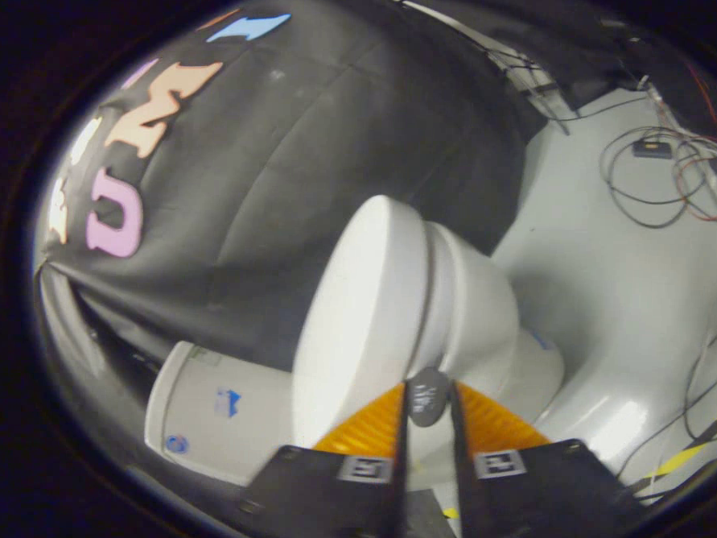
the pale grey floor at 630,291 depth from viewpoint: 271 mm
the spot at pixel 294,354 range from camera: 852 mm
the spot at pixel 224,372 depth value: 474 mm
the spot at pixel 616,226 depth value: 346 mm
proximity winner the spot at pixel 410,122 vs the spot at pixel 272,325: the spot at pixel 410,122
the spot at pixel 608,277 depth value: 333 mm
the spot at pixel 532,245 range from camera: 588 mm
